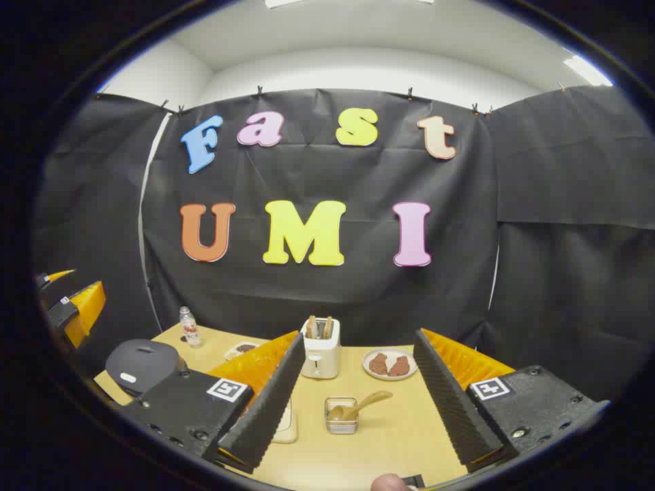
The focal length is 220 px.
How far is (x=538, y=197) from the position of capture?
58.2 centimetres

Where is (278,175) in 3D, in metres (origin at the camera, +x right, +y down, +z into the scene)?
(-0.238, -0.368, 0.974)

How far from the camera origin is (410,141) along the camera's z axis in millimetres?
936

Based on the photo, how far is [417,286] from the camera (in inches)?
35.80

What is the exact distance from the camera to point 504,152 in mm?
771

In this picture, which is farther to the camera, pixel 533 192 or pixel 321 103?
pixel 321 103

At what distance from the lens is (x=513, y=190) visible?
741 millimetres

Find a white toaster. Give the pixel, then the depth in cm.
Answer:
[321, 347], 58.3 cm

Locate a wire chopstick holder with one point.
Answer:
[340, 417]

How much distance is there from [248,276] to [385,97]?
1270 millimetres

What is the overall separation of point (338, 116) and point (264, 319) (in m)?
1.187

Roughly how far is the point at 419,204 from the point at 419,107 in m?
0.684

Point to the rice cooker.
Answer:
(140, 365)

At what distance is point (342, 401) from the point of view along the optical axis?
0.480 meters

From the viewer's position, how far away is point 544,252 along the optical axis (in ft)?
1.803

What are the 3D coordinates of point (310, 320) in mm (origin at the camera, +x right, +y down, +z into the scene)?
(-64, 285, 705)

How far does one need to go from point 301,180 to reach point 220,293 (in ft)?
2.359

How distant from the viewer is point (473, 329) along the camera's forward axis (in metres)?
0.864

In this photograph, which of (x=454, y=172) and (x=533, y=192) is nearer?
(x=533, y=192)
